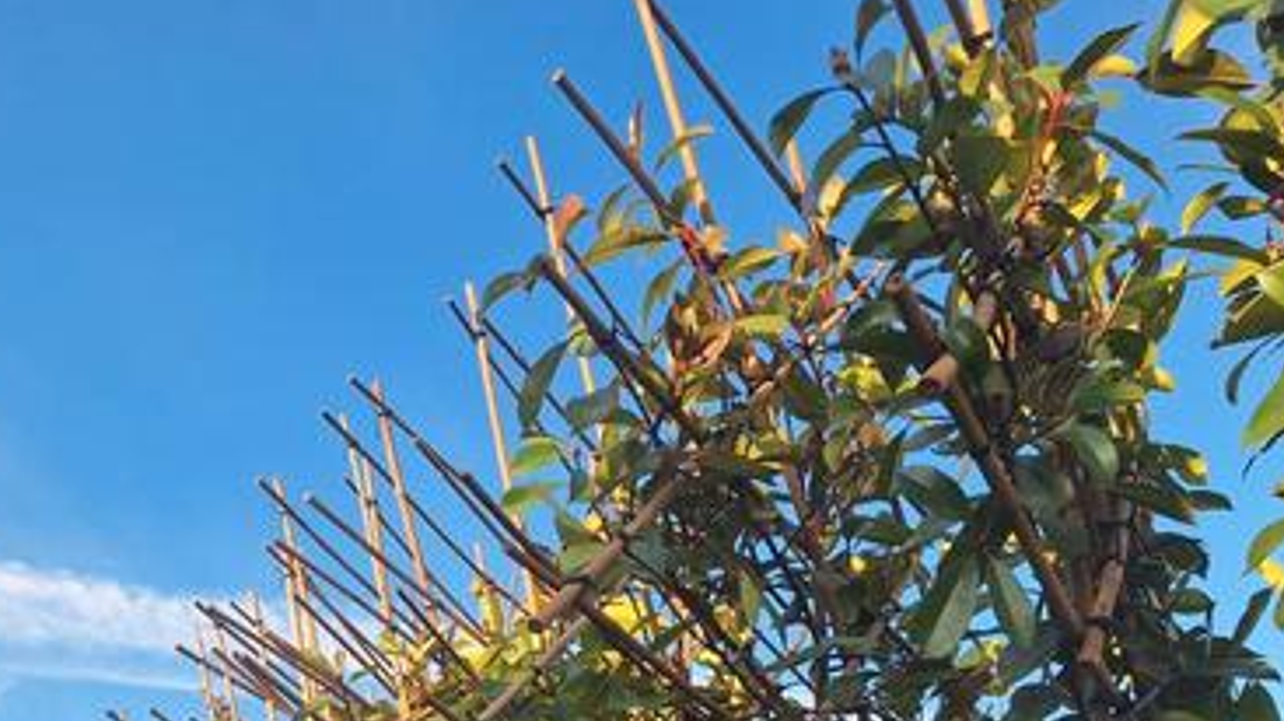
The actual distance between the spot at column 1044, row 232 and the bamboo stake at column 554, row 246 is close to 0.74 meters.
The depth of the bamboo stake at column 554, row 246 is 3.19 meters.
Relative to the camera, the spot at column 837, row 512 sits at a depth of 3.21 meters.
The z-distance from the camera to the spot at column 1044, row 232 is 2.89 meters.
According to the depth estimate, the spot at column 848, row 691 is 3.02 meters from the camera.
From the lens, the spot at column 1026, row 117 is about 2.82 meters away.
